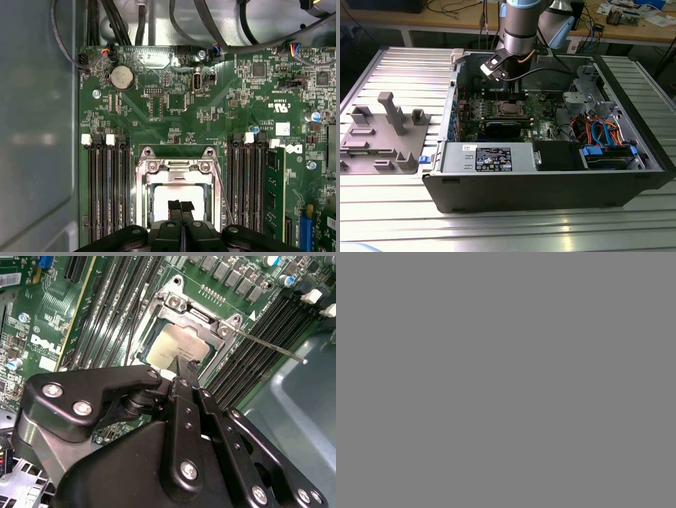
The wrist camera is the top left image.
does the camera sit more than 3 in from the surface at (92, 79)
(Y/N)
Y.
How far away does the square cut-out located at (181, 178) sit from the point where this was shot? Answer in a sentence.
In camera coordinates, the square cut-out located at (181, 178) has a depth of 18.2 cm.
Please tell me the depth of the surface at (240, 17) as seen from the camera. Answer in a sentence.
From the viewpoint of this photo, the surface at (240, 17) is 19.3 cm away.
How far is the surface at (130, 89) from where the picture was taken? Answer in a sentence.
Relative to the camera, the surface at (130, 89) sits at a depth of 18.8 cm.
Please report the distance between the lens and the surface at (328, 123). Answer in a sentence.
The distance between the lens and the surface at (328, 123) is 18.6 cm.
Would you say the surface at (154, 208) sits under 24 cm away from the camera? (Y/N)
Y.
